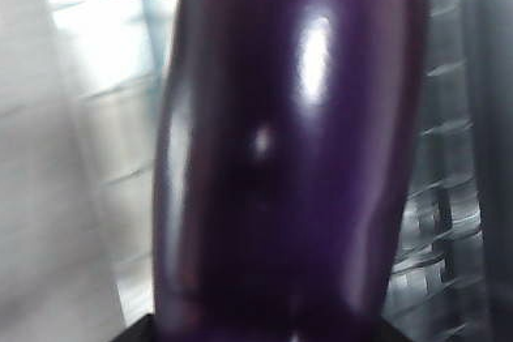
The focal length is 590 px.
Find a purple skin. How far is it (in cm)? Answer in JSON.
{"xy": [287, 135], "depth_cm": 8.8}
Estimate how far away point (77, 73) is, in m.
0.229
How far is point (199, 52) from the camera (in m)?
0.090
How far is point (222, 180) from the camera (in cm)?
9.1
